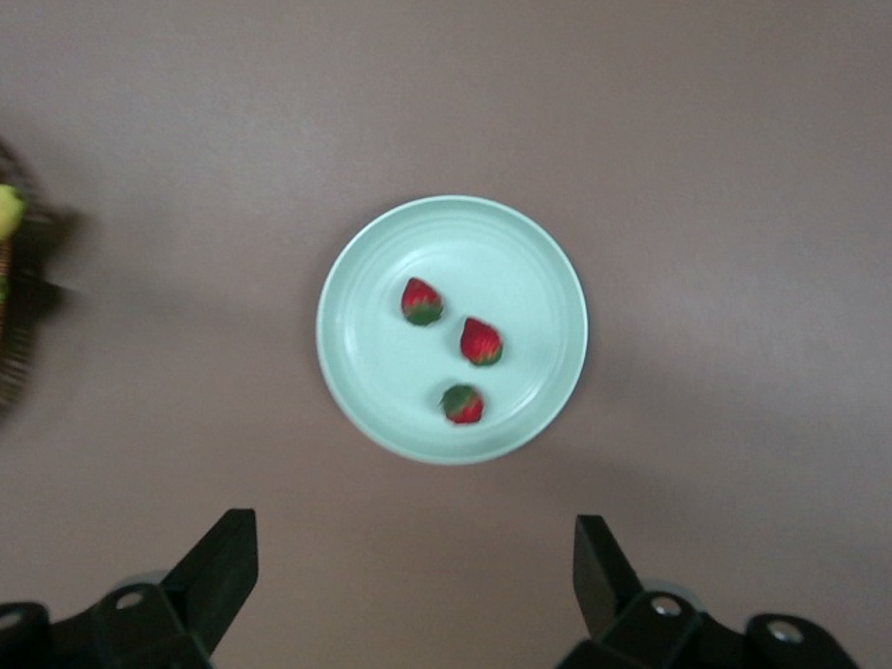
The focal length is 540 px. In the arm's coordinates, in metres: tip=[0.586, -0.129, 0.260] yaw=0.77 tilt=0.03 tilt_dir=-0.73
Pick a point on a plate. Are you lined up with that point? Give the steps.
Plate: pixel (537, 272)
Going straight down, the gripper lands at: (437, 381)
Offset right in the image ≈ 0.077 m
Offset up in the image ≈ 0.083 m
Image right, in the arm's axes = (cos(yaw), sin(yaw)) = (cos(0.77), sin(0.77)) = (0.718, 0.696)
Image up, in the arm's axes = (-sin(yaw), cos(yaw)) = (-0.696, 0.718)
Move = offset right * image right + offset up * image up = 0.077 * (0.718, 0.696) + 0.083 * (-0.696, 0.718) = (-0.002, 0.113) m
New position = tip + move = (0.586, -0.129) + (-0.002, 0.113) = (0.584, -0.016) m
Distance to move = sqrt((-0.002)^2 + 0.113^2) = 0.113 m
Lined up (within 0.02 m)? 0.113 >= 0.02, so no
